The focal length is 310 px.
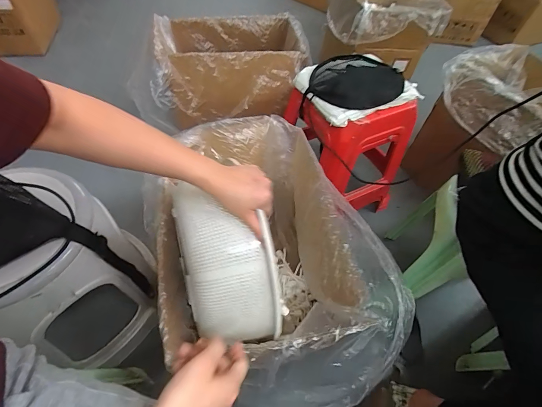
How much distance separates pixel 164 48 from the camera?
0.965 meters

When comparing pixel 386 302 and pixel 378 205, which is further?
pixel 378 205

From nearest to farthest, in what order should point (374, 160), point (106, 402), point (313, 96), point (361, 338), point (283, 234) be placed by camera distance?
1. point (106, 402)
2. point (361, 338)
3. point (313, 96)
4. point (283, 234)
5. point (374, 160)

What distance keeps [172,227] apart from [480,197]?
584 millimetres

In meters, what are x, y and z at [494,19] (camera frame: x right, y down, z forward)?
(1.403, -1.157, 1.966)

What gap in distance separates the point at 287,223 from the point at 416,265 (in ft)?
1.168

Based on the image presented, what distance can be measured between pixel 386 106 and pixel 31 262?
2.783ft

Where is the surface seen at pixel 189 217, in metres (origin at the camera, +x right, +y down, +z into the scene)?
(-0.131, 0.023, 0.499)

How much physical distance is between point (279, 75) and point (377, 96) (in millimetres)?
341

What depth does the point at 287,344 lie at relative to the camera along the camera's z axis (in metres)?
0.471

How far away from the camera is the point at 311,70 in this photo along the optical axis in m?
0.899

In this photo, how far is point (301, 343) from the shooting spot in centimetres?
47.3

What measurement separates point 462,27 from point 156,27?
5.998 feet

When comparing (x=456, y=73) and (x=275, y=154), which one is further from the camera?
(x=456, y=73)

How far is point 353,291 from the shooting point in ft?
1.694

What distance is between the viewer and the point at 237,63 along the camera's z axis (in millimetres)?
953

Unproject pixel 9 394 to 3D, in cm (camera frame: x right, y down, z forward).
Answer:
(-23.7, 17.3, 28.1)

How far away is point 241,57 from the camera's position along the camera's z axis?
94.7 cm

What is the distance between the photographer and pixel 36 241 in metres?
0.512

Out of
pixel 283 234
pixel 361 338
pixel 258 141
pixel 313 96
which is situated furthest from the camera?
pixel 283 234

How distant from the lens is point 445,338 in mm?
1024

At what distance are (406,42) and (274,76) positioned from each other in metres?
0.624
